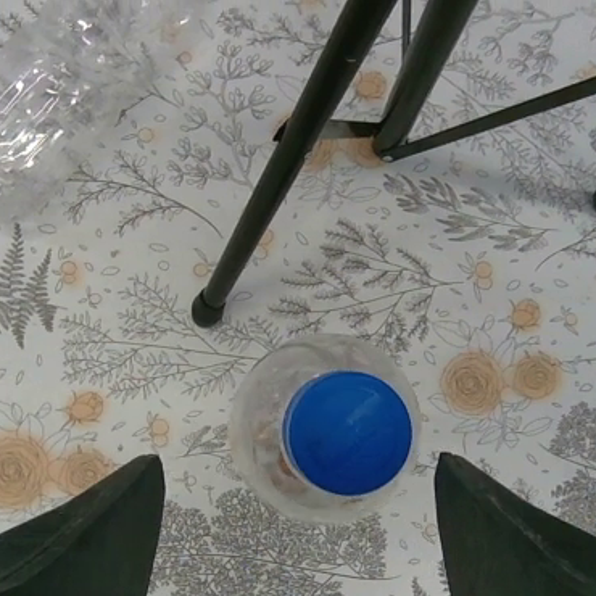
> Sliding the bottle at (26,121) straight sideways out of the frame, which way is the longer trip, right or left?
right
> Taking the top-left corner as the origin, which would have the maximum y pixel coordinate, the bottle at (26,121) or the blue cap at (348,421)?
the blue cap
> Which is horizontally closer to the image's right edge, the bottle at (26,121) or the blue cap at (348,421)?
the blue cap
